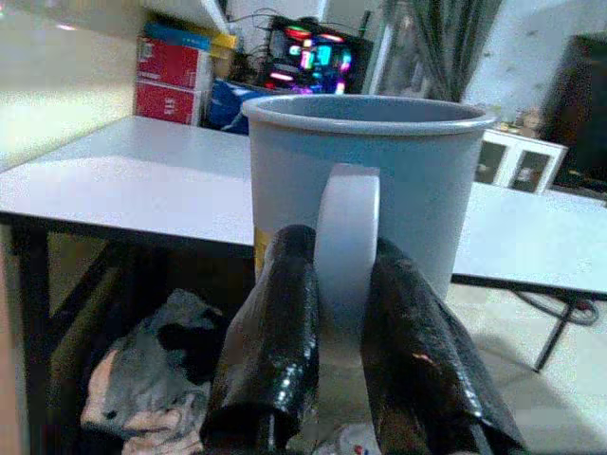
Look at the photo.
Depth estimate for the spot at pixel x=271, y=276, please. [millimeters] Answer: 75 millimeters
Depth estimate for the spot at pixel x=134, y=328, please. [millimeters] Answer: 895 millimeters
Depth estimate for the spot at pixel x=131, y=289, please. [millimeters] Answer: 1011 millimeters
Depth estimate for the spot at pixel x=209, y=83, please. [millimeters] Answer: 1156 millimeters
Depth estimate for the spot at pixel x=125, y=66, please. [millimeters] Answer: 887 millimeters
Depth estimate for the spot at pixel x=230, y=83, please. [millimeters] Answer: 1121 millimeters
